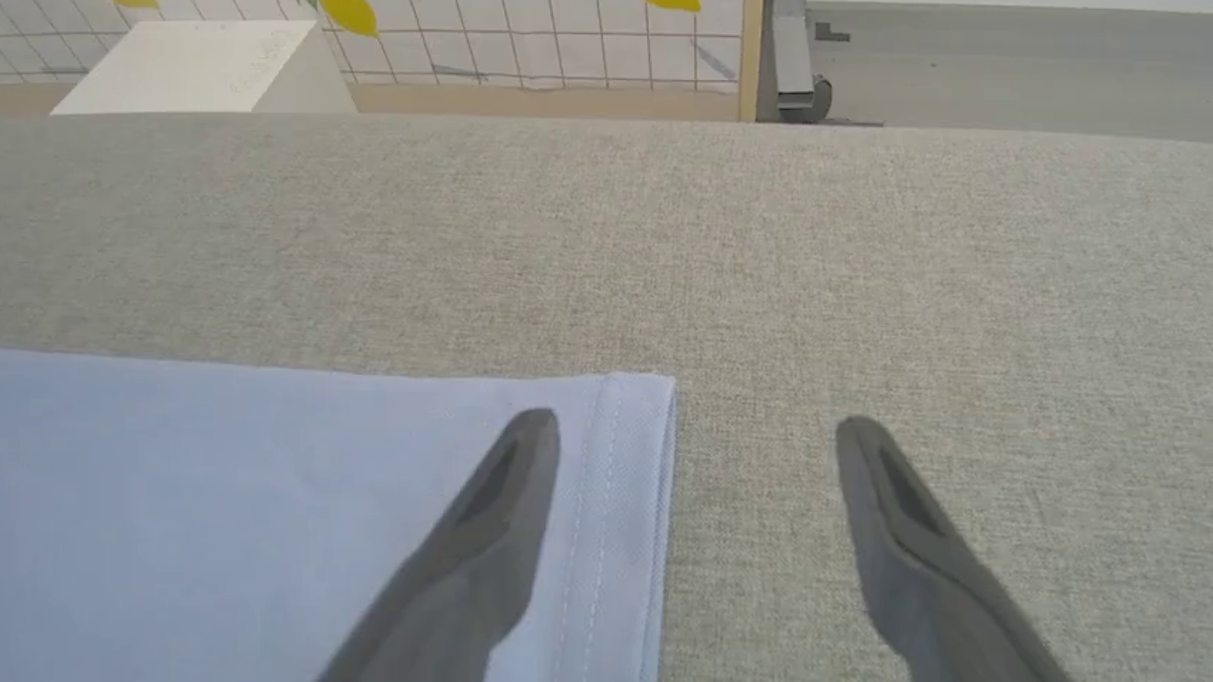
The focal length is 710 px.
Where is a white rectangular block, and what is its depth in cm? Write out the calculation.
Position in the image: (186, 65)
Edges: (93, 67), (336, 66)
Span in pixels = √((336 − 93)² + (67 − 66)²) = 243 px
Actual span ≈ 25.0 cm
Distance from the camera = focal length × actual span ÷ span in pixels = 710 × 25.0 ÷ 243 = 73.0 cm
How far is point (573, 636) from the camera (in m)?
0.153
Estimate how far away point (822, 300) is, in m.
0.215
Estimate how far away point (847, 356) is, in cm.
20.1
